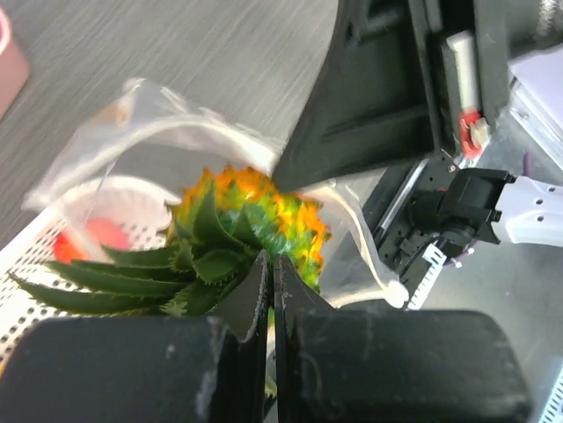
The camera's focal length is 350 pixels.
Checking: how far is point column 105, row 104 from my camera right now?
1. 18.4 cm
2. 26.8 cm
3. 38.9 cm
3

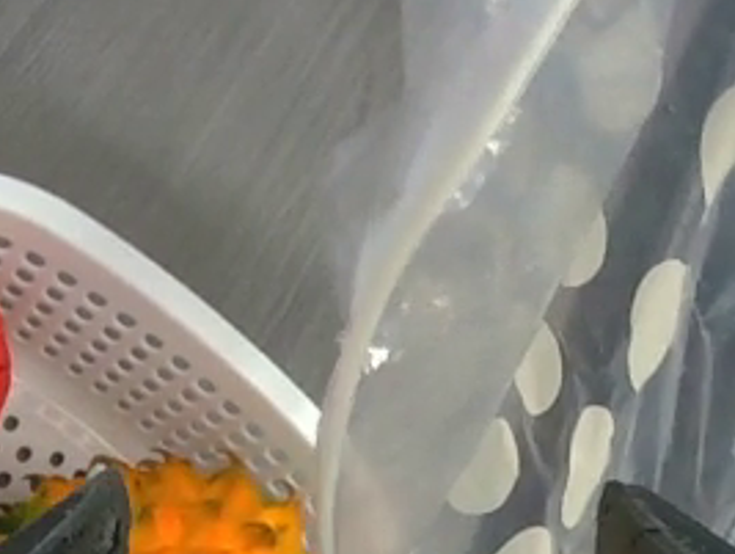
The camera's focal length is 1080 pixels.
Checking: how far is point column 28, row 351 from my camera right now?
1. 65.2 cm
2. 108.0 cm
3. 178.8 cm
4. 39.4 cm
4

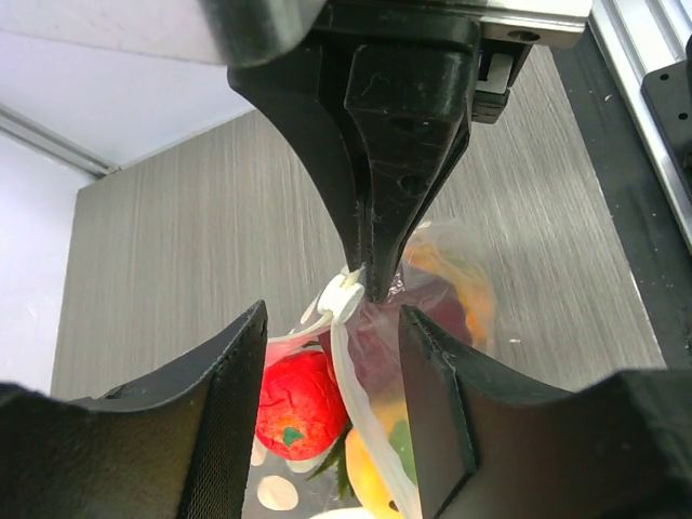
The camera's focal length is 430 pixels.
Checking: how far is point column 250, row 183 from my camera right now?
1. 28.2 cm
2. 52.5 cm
2

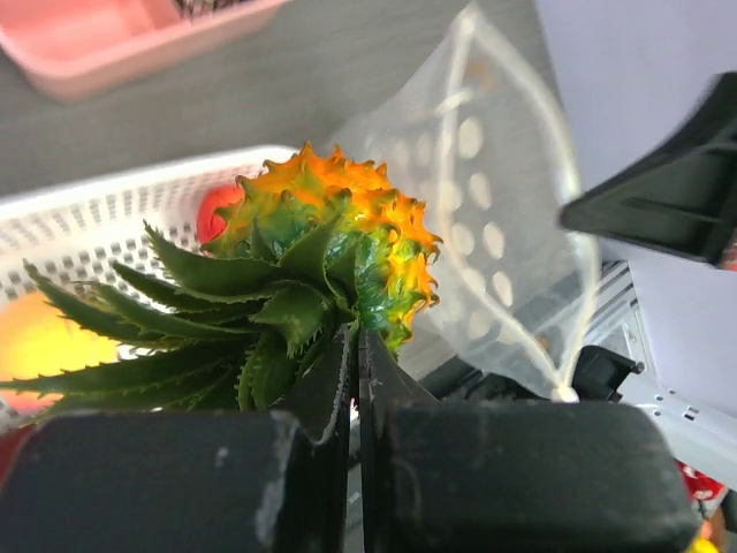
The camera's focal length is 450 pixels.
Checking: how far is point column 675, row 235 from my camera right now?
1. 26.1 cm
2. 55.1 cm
1

